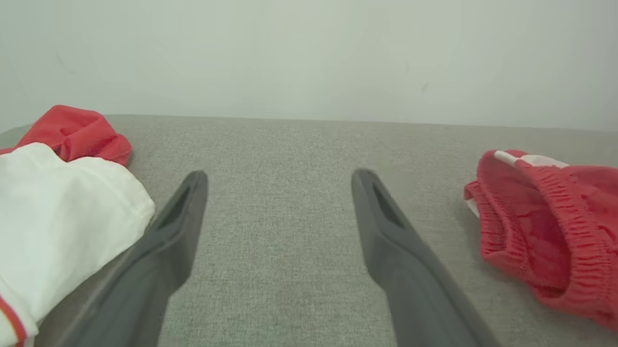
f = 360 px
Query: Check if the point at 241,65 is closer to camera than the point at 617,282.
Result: no
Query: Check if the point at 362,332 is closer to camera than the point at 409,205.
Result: yes
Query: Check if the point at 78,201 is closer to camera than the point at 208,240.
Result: yes
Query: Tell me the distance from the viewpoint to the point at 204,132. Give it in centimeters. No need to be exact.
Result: The picture puts the point at 204,132 at a depth of 38 cm.
